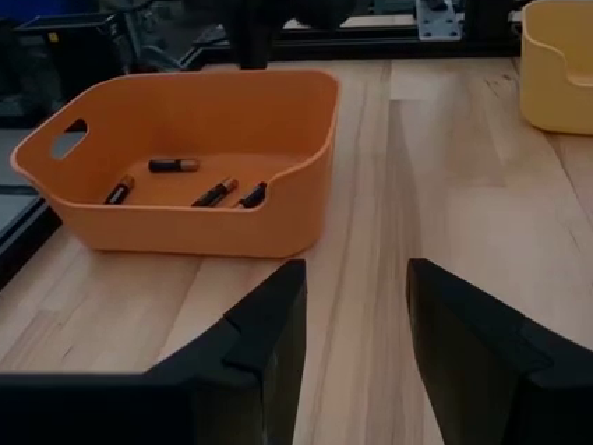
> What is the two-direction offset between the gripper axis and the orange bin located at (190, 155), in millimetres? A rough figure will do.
120 millimeters to the left, 44 millimeters down
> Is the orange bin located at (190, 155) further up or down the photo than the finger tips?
up
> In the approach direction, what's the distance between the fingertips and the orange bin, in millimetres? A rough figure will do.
about 298 millimeters
